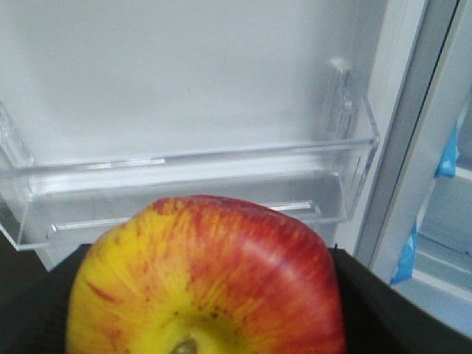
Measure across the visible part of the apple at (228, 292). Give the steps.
Physical span ≈ 5.9 cm
Edge pixels: (71, 292), (338, 292)
Apparent span = 338 − 71 = 267 px
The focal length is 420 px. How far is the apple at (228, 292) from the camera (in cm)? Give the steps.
Distance = focal length × physical span ÷ apparent span = 420 × 5.9 ÷ 267 = 9.3 cm
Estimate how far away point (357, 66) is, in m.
0.297
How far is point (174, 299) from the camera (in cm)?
8.5
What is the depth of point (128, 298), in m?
0.087
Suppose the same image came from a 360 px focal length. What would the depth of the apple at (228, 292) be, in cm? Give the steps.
Distance = focal length × physical span ÷ apparent span = 360 × 5.9 ÷ 267 = 8.0 cm
